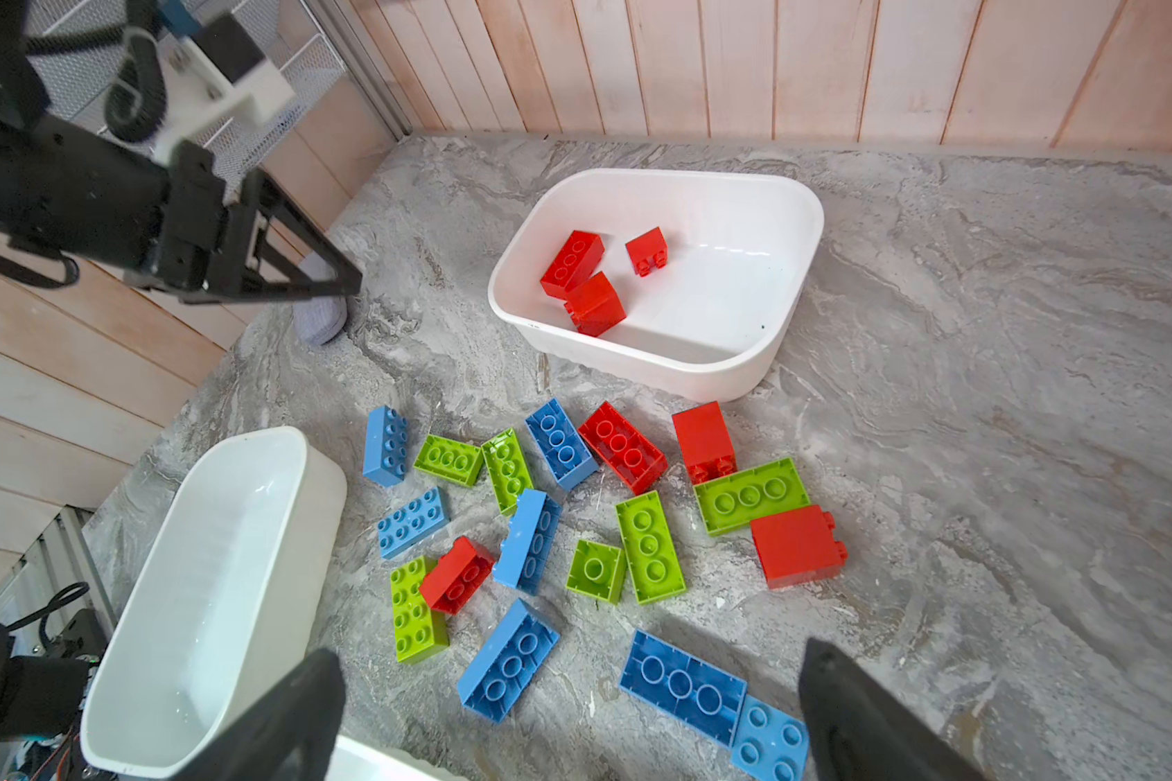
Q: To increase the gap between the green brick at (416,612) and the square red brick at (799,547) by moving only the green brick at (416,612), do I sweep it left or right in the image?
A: left
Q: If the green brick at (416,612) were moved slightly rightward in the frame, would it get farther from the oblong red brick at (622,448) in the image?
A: no
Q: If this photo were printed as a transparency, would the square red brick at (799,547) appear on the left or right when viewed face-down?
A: left
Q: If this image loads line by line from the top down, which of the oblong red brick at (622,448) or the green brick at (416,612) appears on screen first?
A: the oblong red brick
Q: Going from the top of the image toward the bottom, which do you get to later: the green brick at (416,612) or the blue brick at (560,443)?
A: the green brick
